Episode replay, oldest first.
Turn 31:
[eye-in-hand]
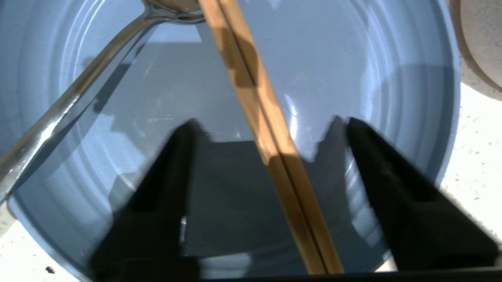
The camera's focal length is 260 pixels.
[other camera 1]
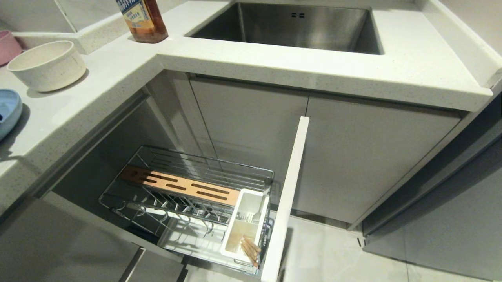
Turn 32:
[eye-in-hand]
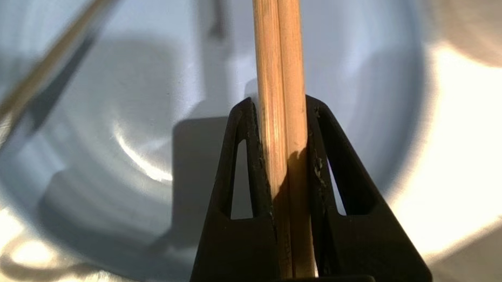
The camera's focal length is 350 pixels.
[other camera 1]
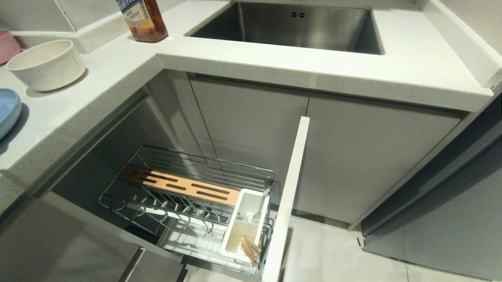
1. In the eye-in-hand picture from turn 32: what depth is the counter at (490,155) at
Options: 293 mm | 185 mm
185 mm
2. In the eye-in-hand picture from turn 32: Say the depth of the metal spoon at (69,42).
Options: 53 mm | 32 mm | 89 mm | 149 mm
149 mm
